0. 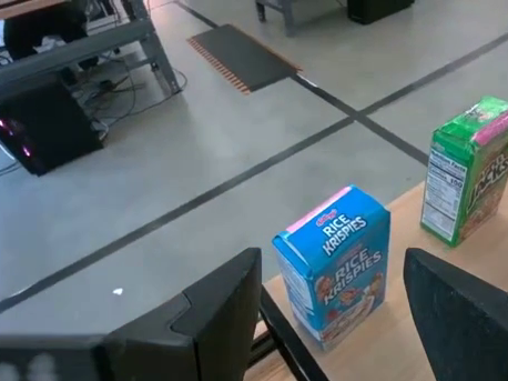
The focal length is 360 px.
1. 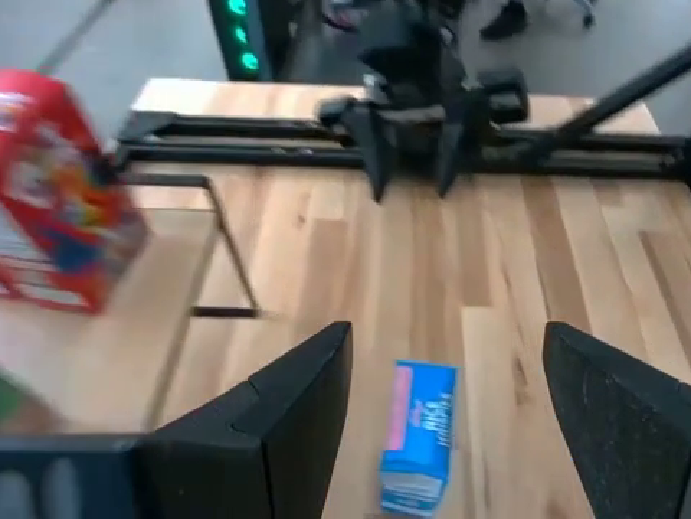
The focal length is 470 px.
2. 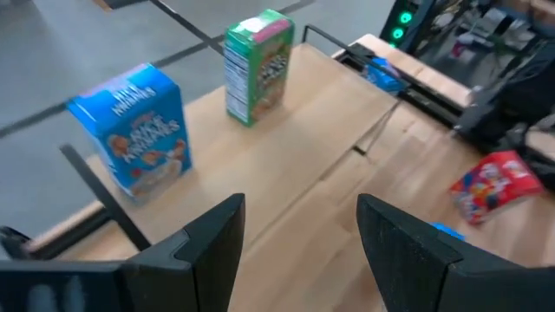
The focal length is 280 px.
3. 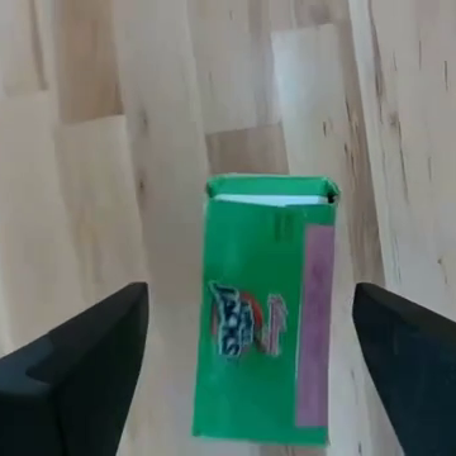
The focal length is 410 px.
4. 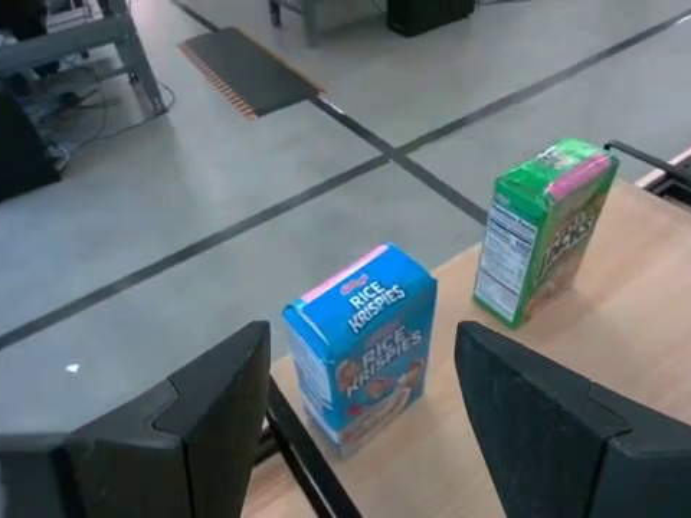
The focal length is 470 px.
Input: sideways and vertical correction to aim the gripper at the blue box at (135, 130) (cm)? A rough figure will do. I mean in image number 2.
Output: left: 12, up: 0
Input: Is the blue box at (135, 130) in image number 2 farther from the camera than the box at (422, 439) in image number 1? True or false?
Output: False
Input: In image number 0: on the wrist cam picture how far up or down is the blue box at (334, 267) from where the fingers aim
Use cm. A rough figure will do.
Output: down: 6
